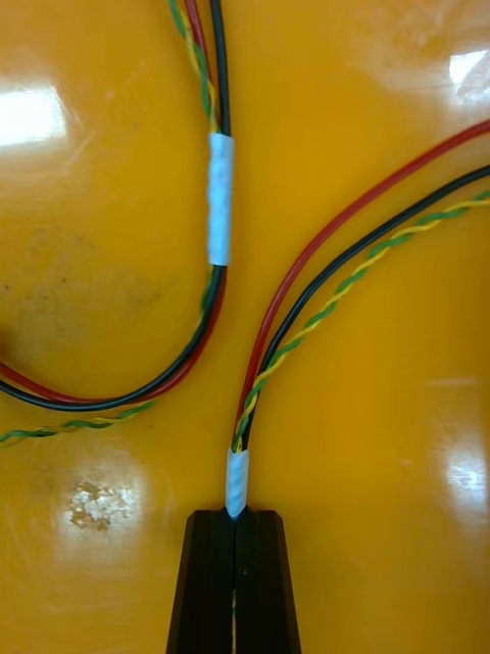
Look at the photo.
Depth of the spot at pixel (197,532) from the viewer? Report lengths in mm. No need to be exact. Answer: 94 mm
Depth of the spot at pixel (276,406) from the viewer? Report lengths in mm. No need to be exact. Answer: 93 mm
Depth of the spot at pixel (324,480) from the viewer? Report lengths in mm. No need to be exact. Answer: 97 mm
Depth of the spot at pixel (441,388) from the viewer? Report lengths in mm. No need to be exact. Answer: 89 mm
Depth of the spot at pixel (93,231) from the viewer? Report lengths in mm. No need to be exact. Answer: 84 mm
